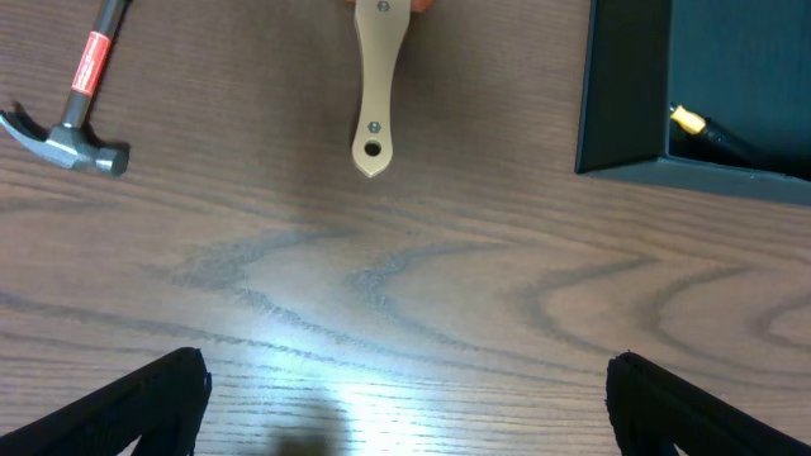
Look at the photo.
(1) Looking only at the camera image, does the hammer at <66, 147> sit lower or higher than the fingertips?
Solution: The hammer at <66, 147> is higher in the camera image.
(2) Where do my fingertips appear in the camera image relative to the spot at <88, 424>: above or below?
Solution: The fingertips appear above the spot at <88, 424> in the camera image.
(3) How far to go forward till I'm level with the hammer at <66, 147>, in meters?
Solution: It's 0.152 meters.
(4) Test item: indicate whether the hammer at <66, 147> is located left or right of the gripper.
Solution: Left, as far as I can tell.
